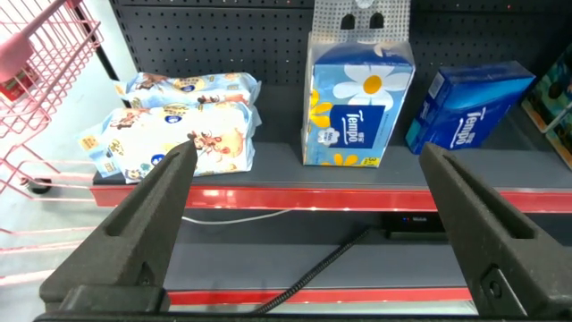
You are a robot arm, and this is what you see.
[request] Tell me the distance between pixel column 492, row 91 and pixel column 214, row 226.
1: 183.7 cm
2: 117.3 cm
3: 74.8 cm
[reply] 3
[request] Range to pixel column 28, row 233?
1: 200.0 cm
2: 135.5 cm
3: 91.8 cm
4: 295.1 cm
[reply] 3
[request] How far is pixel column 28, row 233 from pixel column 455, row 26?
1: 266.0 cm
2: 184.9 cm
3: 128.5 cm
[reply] 3
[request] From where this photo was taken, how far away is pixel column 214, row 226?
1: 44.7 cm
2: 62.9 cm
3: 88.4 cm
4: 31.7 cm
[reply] 3
